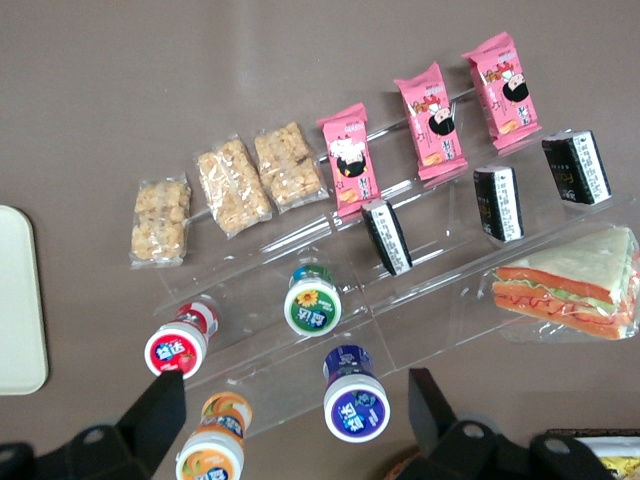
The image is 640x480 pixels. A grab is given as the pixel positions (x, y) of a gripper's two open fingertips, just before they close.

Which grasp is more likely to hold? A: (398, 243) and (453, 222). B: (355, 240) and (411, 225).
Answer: B

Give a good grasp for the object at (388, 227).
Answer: [[362, 243], [406, 226]]

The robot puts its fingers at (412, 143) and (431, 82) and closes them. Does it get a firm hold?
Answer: No

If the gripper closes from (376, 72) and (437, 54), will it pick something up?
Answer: No

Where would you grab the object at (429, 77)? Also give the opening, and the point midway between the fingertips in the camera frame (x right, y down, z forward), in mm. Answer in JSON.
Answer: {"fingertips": [[395, 134], [453, 114]], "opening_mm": 76, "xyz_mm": [122, -143, 471]}

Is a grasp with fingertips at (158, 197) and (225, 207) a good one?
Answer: No

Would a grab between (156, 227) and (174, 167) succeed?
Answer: No

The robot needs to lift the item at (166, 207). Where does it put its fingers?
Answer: [[130, 225], [198, 228]]

